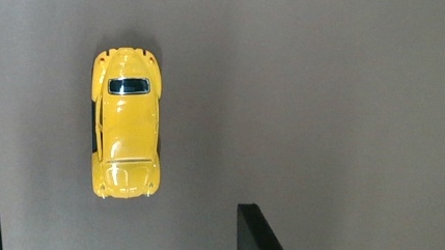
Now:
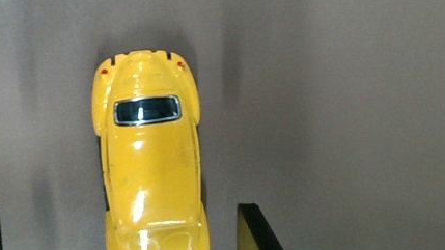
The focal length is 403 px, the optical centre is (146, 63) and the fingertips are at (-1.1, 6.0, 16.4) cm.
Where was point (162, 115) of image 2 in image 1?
[137, 90]
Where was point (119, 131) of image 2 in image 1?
[110, 97]
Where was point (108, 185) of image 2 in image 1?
[99, 132]
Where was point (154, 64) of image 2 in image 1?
[134, 57]
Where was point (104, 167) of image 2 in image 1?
[97, 121]
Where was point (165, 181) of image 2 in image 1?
[135, 132]
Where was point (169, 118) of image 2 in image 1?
[141, 92]
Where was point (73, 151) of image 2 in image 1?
[76, 110]
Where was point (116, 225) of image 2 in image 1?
[101, 159]
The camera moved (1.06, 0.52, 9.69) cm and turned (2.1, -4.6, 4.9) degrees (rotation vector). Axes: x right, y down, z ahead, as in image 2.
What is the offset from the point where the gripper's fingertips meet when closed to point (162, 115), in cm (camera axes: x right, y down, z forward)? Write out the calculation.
Same point in image 1: (137, 90)
Lens distortion: small
With the camera's turn undone = (137, 90) rotated by (-2.1, 4.6, -4.9) degrees = (172, 104)
Disparity in y = 104 - 115 = -11 px
Pixels from centre = 104 - 63 = 41 px
Depth = (focal length * move down - pixels from centre * move ahead) / disparity = (403 * 0.52 - 41 * 9.69) / (-11) = (209.56 - 397.29) / (-11) = -187.73 / (-11) = 17.1 cm
Right of the camera = (x - centre x) * depth / focal length = (162 - 146) * 17.1 / 403 = 0.7 cm
Down from the camera = (y - centre y) * depth / focal length = (115 - 63) * 17.1 / 403 = 2.2 cm
Offset = (right, down, depth) - fingertips = (0.7, 2.2, 17.1) - (-1.1, 6.0, 16.4) = (1.8, -3.8, 0.7) cm
Between the fingers? no
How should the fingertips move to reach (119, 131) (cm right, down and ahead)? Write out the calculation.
Same point in image 1: (110, 97)
Lens distortion: small
With the camera's turn undone = (110, 97) rotated by (-2.1, 4.6, -4.9) degrees = (146, 113)
Disparity in x = 146 - 119 = 27 px
Pixels from centre = 146 - 146 = 0 px
Depth = (focal length * move right - pixels from centre * move ahead) / disparity = (403 * 1.06 - 0 * 9.69) / 27 = (427.18 - 0) / 27 = 427.18 / 27 = 15.8 cm
Right of the camera = (x - centre x) * depth / focal length = (119 - 146) * 15.8 / 403 = -1.1 cm
Down from the camera = (y - centre y) * depth / focal length = (131 - 63) * 15.8 / 403 = 2.7 cm
Offset = (right, down, depth) - fingertips = (-1.1, 2.7, 15.8) - (-1.1, 6.0, 16.4) = (0.0, -3.3, -0.6) cm
Between the fingers? no
